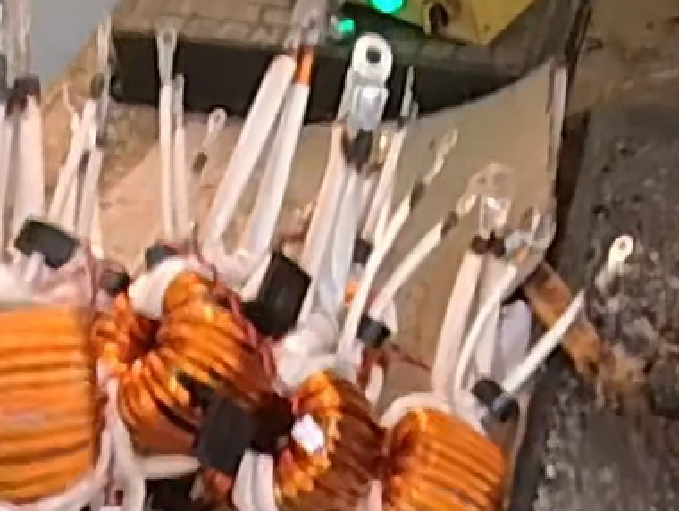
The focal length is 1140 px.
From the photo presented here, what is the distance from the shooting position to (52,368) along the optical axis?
49.0 centimetres

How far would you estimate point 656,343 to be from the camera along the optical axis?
68.4cm

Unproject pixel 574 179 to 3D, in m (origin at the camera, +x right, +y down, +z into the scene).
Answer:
(0.159, -0.051, 0.764)

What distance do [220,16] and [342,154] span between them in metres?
0.349

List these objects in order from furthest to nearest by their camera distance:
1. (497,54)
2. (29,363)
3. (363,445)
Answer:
(497,54), (363,445), (29,363)

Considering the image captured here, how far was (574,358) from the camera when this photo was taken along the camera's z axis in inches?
25.27

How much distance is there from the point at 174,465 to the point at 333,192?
0.547 feet

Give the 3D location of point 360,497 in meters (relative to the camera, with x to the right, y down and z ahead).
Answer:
(0.011, 0.120, 0.573)

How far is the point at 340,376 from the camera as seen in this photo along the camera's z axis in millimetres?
574

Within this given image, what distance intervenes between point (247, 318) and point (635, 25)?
0.530m

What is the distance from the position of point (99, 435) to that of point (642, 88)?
1.786ft

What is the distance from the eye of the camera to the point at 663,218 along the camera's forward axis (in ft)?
2.476

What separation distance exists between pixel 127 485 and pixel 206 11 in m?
0.506

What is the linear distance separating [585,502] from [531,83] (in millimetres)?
297

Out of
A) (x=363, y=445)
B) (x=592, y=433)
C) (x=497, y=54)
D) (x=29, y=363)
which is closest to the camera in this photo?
(x=29, y=363)

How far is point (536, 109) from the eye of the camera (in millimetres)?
747

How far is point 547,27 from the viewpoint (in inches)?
34.17

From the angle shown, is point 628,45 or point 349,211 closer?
point 349,211

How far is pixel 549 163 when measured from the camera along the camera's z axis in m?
0.724

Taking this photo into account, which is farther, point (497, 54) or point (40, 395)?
point (497, 54)

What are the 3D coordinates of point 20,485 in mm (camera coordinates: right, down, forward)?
(-131, 95, 486)

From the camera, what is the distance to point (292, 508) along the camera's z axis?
1.769 feet
